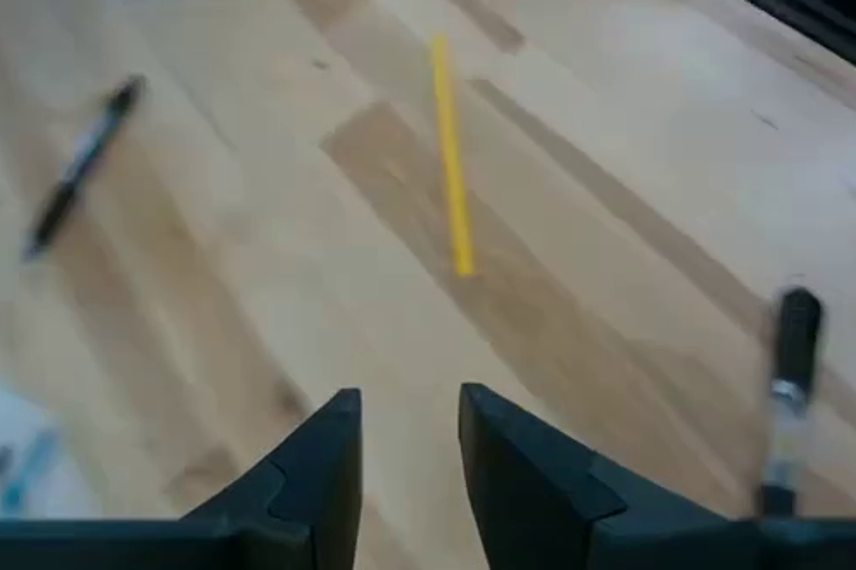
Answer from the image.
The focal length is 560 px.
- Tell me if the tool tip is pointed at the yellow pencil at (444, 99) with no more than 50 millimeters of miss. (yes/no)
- no
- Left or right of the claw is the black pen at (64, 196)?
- left
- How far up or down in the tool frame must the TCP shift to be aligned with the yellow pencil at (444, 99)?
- up by 2.4 inches
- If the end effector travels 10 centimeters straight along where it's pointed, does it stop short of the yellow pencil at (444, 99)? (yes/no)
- yes
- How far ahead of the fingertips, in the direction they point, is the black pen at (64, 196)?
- 10.1 inches
